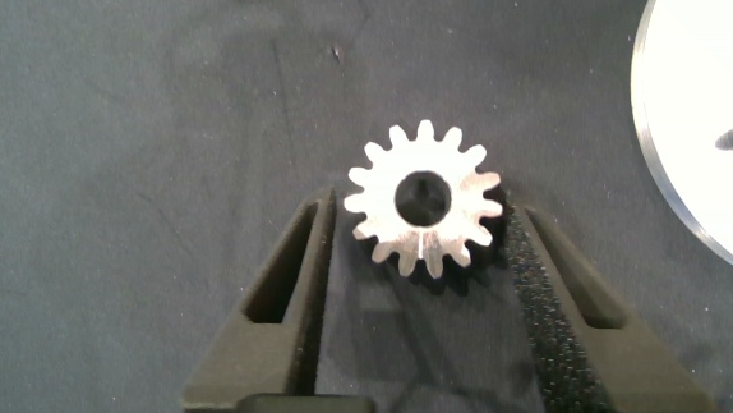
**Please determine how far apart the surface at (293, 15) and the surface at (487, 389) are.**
14.0 cm

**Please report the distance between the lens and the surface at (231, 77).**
14.3 cm

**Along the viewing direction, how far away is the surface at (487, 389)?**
13.3 cm

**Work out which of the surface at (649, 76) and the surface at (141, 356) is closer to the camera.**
The surface at (649, 76)

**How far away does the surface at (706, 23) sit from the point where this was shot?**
12.1 cm

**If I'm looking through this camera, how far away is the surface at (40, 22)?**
15.1 cm

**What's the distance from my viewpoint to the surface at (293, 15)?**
14.2 cm

